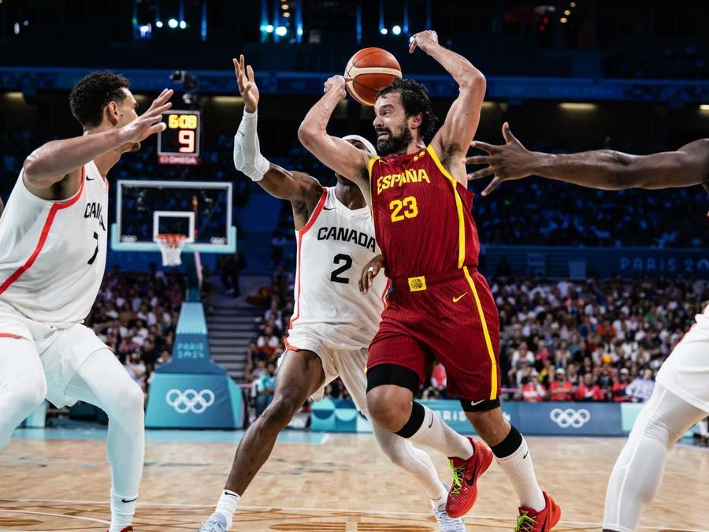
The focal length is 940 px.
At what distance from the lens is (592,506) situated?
23.8 ft

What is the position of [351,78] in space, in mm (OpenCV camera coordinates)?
(-17, -1178, 5941)

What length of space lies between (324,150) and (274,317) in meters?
16.7

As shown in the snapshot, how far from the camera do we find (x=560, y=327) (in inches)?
871

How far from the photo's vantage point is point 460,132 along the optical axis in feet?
16.6

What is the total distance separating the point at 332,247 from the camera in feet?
19.6

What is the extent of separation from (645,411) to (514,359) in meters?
15.5

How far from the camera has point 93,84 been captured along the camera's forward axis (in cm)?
503

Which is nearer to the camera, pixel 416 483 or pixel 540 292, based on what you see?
pixel 416 483

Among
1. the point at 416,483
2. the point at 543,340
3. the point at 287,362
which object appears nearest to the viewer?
the point at 287,362

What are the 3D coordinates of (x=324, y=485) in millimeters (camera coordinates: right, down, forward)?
(-269, 1954, 8420)

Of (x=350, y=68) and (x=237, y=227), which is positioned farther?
(x=237, y=227)

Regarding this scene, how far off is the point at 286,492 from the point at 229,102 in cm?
2700

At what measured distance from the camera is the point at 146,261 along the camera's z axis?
2624 centimetres

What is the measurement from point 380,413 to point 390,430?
32cm

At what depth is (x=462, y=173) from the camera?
203 inches

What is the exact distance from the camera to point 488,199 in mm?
29293

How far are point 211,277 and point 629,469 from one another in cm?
2365

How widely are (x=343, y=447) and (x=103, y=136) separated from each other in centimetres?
973

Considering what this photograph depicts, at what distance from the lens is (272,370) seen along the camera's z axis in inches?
740

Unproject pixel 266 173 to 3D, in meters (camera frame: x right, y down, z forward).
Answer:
(-0.54, -0.56, 5.80)

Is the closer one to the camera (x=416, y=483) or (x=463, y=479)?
(x=463, y=479)

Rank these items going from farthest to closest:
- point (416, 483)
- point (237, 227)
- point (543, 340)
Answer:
point (237, 227) → point (543, 340) → point (416, 483)
